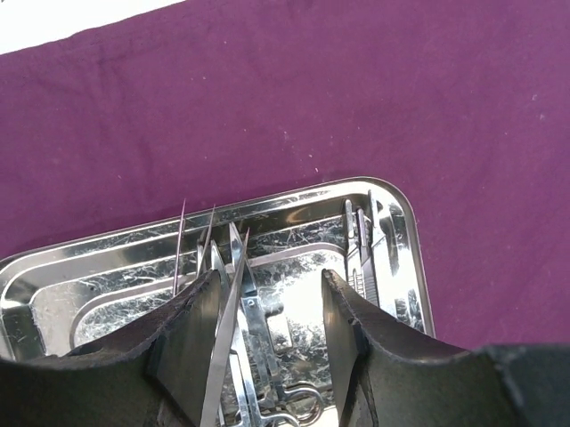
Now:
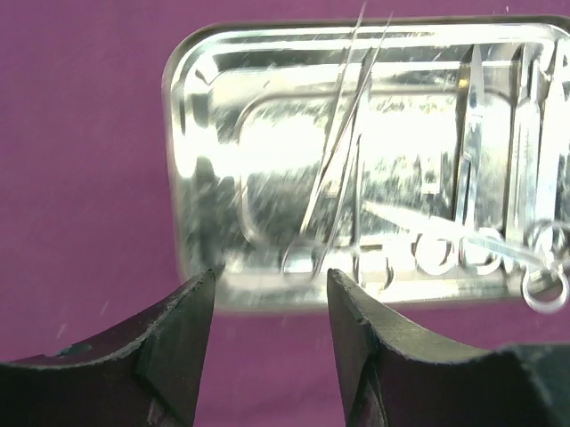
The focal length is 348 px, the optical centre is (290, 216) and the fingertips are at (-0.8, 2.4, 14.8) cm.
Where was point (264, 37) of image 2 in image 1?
[74, 249]
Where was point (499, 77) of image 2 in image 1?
[326, 232]
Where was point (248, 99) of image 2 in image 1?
[76, 307]
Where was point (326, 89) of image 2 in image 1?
[157, 280]
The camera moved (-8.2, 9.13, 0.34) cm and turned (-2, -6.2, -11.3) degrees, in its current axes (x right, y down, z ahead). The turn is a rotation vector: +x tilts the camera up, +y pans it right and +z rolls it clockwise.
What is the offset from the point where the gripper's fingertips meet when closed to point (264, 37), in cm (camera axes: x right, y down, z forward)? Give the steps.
Same point in image 1: (74, 249)
Lens distortion: small
With the camera's turn undone = (74, 249) rotated by (2, 6.2, 11.3) degrees = (122, 198)
Parallax in y = 198 - 37 = 161 px
Pixels from centre = 198 - 216 = -18 px
Depth = (focal length · move down - pixels from centre · move ahead) / parallax = (348 · 9.13 - (-18) · 0.34) / 161 = (3177.24 - (-6.12)) / 161 = 3183.36 / 161 = 19.8 cm
Right of the camera = (x - centre x) · depth / focal length = (264 - 290) · 19.8 / 348 = -1.5 cm
Down from the camera = (y - centre y) · depth / focal length = (37 - 216) · 19.8 / 348 = -10.2 cm
From the fingertips = (right, down, depth) - fingertips = (-1.5, -10.2, 19.8) - (-0.8, 2.4, 14.8) = (-0.7, -12.6, 5.0) cm
Between the fingers? no
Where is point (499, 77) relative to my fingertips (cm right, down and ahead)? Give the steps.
Same point in image 1: (326, 232)
Lens distortion: small
With the camera's turn undone = (326, 232) rotated by (2, 6.2, 11.3) degrees = (362, 231)
Parallax in y = 231 - 77 = 154 px
Pixels from centre = 231 - 216 = 15 px
Depth = (focal length · move down - pixels from centre · move ahead) / parallax = (348 · 9.13 - 15 · 0.34) / 154 = (3177.24 - 5.1) / 154 = 3172.14 / 154 = 20.6 cm
Right of the camera = (x - centre x) · depth / focal length = (499 - 290) · 20.6 / 348 = 12.4 cm
Down from the camera = (y - centre y) · depth / focal length = (77 - 216) · 20.6 / 348 = -8.2 cm
From the fingertips = (right, down, depth) - fingertips = (12.4, -8.2, 20.6) - (-0.8, 2.4, 14.8) = (13.2, -10.6, 5.8) cm
Between the fingers? no
